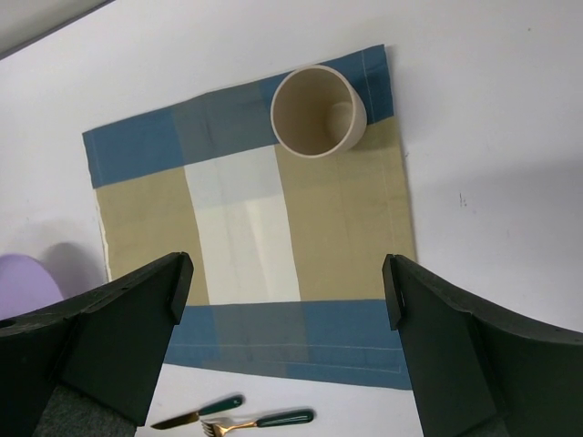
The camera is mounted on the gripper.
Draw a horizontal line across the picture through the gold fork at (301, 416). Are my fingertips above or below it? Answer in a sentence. The fingertips appear above the gold fork at (301, 416) in the picture.
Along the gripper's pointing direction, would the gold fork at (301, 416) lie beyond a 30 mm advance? no
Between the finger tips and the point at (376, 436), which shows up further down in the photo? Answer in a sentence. In the photo, the point at (376, 436) appears further down.
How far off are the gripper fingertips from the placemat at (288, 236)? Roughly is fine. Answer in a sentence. The placemat lies roughly 292 mm from the fingertips.
